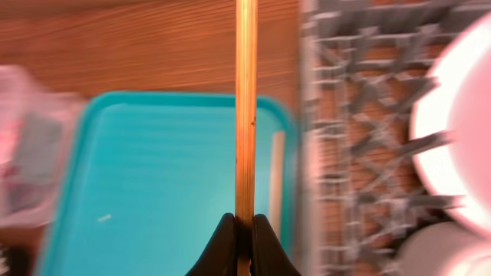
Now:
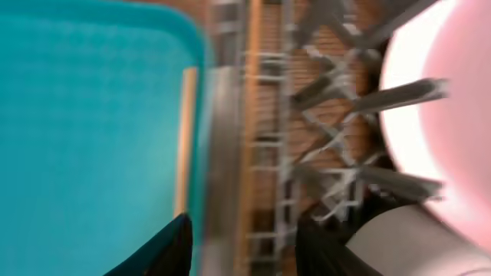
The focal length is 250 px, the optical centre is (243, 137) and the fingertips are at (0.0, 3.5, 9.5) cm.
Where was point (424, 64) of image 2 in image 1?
[447, 122]
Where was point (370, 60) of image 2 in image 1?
[402, 120]
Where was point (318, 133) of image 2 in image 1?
[371, 173]
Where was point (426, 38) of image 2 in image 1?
[442, 104]
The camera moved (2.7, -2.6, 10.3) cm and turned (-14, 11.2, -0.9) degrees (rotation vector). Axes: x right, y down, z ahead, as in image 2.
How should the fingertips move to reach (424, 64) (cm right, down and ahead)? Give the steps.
Match in image 1: (447, 122)
Lens distortion: small
Without the rotation = (447, 122) rotated by (14, -11.2, 0.9) degrees = (383, 67)
Disparity in x = 383 - 424 = -41 px
Pixels from centre = 383 - 243 = 140 px
Depth = (focal length * move right - pixels from centre * move ahead) / disparity = (250 * 2.7 - 140 * 10.3) / (-41) = (675 - 1442) / (-41) = -767 / (-41) = 18.7 cm
Right of the camera ≈ 13.7 cm
Down from the camera ≈ -5.5 cm
Offset = (right, down, depth) - fingertips = (13.7, -5.5, 18.7) - (0.0, 3.5, 9.5) = (13.7, -9.0, 9.2) cm
Would the fingertips close on that exact spot? no
